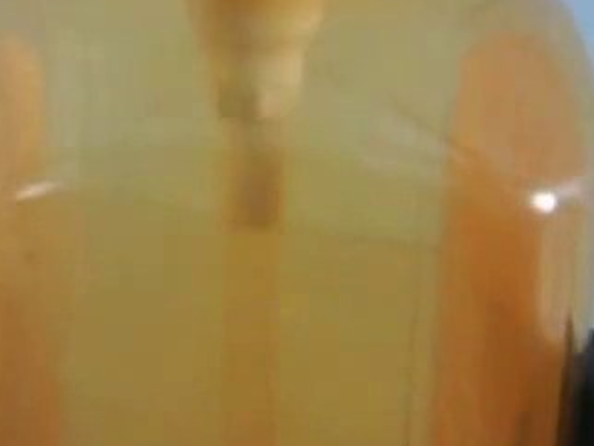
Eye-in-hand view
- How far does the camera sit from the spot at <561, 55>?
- In camera coordinates, the spot at <561, 55> has a depth of 42.5 centimeters.
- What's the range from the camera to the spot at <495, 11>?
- Along the camera's viewing axis, the spot at <495, 11> is 41.8 centimeters out.
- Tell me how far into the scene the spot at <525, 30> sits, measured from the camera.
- In camera coordinates, the spot at <525, 30> has a depth of 42.1 centimeters.
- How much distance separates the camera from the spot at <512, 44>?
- In camera coordinates, the spot at <512, 44> has a depth of 42.3 centimeters.
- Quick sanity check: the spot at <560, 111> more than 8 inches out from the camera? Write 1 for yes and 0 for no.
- 1
